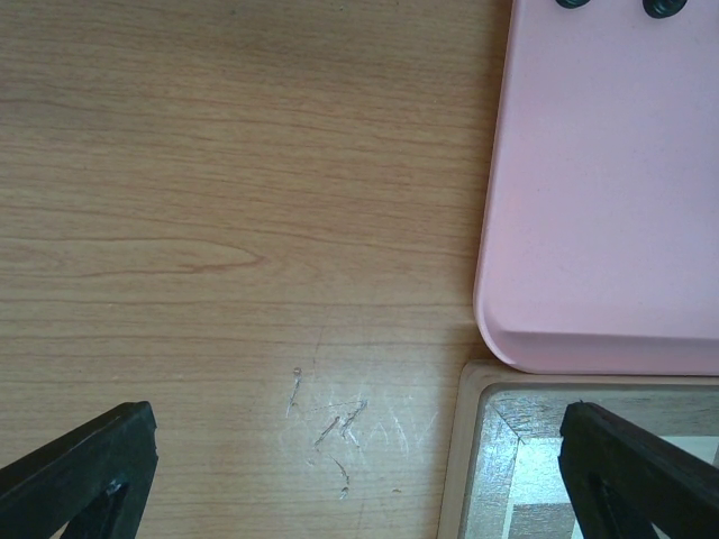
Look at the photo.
What depth does the camera see point <584, 46> at?
Roughly 0.166 metres.
Depth reading at point <493, 515>?
I'd estimate 0.187 metres.
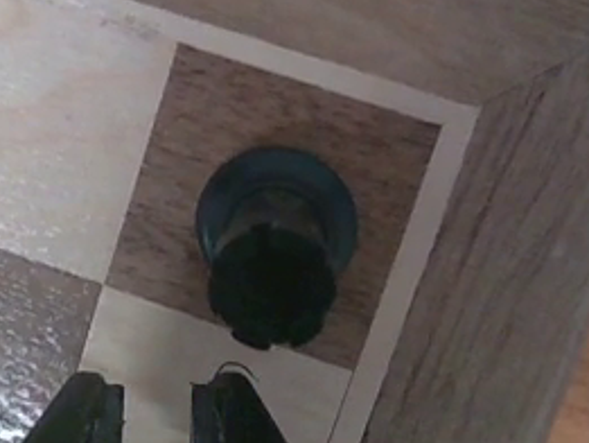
What depth does the camera see point <262, 41> at?
Roughly 0.099 metres.
Depth reading at point <445, 118>?
I'd estimate 0.101 metres.
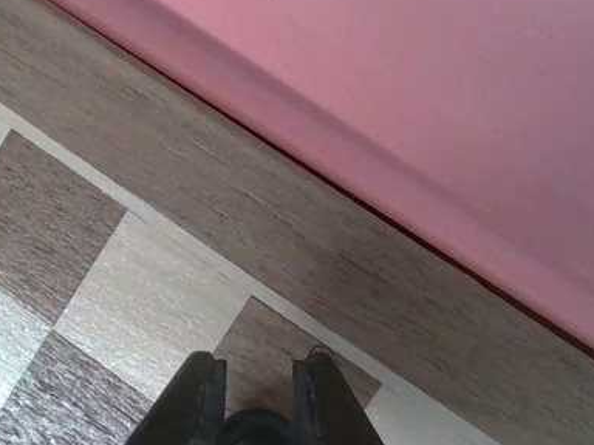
What depth does the camera see point <454, 351> at?
Roughly 0.121 metres.
Depth reading at point <259, 382>?
I'd estimate 0.123 metres.
